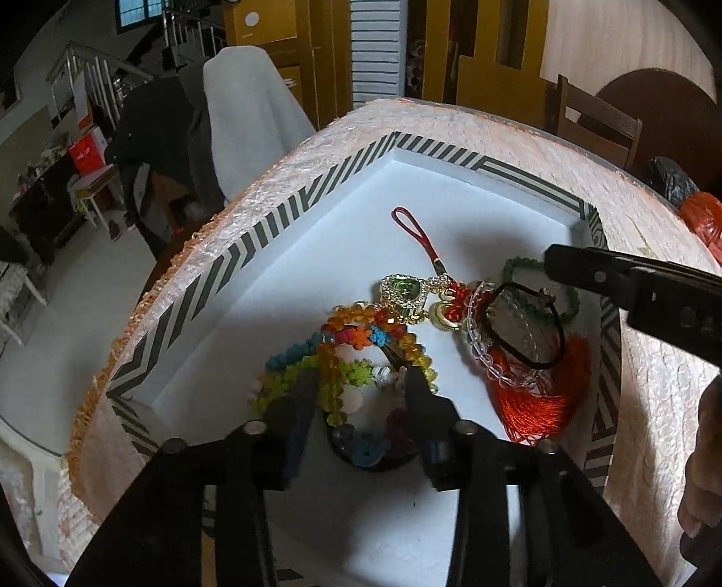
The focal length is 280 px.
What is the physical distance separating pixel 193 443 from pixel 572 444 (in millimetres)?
203

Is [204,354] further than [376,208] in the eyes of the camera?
No

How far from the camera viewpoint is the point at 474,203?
9.32 inches

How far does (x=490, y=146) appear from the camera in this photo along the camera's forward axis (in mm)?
348

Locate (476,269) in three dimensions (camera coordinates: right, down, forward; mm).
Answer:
(81, -17, 186)

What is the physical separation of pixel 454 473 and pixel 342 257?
0.154 m

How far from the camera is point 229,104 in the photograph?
22.00 inches

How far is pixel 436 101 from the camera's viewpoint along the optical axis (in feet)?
2.834

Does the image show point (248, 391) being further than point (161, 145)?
No

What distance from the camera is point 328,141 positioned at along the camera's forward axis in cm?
33.4

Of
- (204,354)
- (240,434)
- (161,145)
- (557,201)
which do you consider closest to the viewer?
(240,434)

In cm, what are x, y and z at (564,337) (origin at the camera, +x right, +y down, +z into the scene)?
(13.0, 2.7, 14.3)

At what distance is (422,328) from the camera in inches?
6.20

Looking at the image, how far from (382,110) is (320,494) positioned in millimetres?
547

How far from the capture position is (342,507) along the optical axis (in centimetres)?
9.9

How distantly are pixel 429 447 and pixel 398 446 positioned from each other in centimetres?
4.8

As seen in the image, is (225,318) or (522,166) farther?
(522,166)

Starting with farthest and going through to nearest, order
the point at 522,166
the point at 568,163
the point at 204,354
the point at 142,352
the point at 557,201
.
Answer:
the point at 568,163, the point at 522,166, the point at 557,201, the point at 204,354, the point at 142,352

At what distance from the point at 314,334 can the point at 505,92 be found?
1052 mm

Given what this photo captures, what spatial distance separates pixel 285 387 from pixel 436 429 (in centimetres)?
7.6

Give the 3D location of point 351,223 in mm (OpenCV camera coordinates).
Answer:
(-8, -55, 217)

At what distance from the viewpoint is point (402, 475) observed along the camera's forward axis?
0.108 m

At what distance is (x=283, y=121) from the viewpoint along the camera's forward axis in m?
0.681
